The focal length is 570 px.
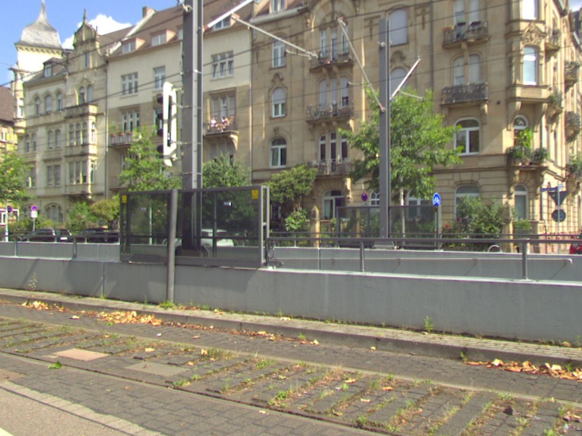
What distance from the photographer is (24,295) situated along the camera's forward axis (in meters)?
11.1

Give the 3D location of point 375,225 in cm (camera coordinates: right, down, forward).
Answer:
(235, 20, 1594)

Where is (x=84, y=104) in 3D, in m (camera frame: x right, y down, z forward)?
(-19.16, -10.27, 51.79)

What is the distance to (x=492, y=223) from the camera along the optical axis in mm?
27228

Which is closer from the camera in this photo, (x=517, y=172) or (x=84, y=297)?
(x=84, y=297)

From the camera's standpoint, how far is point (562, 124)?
4011 centimetres

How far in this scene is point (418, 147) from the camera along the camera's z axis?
24.3 metres

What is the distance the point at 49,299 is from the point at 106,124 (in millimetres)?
42695

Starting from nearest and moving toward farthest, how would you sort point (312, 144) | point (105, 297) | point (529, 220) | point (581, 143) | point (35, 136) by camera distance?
point (105, 297) → point (529, 220) → point (312, 144) → point (581, 143) → point (35, 136)

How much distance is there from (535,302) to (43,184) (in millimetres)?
56093

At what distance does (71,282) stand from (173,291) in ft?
8.78

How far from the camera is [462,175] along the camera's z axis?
3339 centimetres

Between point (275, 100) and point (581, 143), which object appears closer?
point (275, 100)

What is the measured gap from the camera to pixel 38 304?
10.1 meters

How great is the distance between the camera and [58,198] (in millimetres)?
53660

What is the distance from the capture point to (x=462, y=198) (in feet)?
111

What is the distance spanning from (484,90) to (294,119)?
1292 centimetres

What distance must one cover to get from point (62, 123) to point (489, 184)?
39.9 m

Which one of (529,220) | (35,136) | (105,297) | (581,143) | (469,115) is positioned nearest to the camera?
(105,297)

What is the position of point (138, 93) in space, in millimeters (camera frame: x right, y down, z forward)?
(-13186, -10398, 48179)

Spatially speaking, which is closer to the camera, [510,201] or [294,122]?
[510,201]

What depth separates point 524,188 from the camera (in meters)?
33.2

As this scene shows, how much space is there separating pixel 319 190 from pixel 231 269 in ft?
98.9
